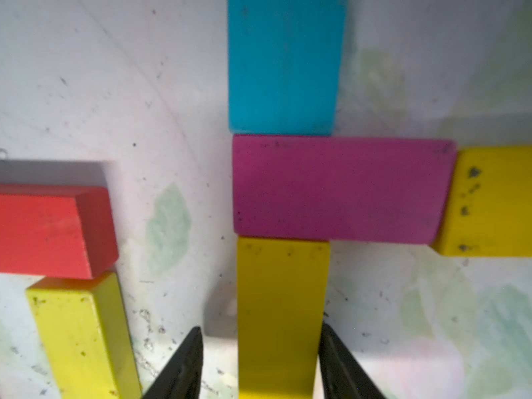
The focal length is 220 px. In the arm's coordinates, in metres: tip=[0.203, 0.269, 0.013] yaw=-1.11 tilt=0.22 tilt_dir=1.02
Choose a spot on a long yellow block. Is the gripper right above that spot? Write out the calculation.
Long yellow block: at (282, 304)
Where the gripper would land: (253, 332)
Gap right in the image ≈ 0.011 m
Gap up in the image ≈ 0.025 m
Image right, in the arm's axes = (cos(yaw), sin(yaw)) = (cos(-1.11), sin(-1.11)) = (0.445, -0.896)
Image up, in the arm's axes = (-sin(yaw), cos(yaw)) = (0.896, 0.445)
Move = gap right × image right + gap up × image up = 0.011 × (0.445, -0.896) + 0.025 × (0.896, 0.445) = (0.027, 0.001) m
New position = tip + move = (0.203, 0.269) + (0.027, 0.001) = (0.230, 0.270) m
Length of the move = √(0.027² + 0.001²) = 0.027 m
Lined up (within 0.02 m)? 0.027 ≥ 0.02, so no
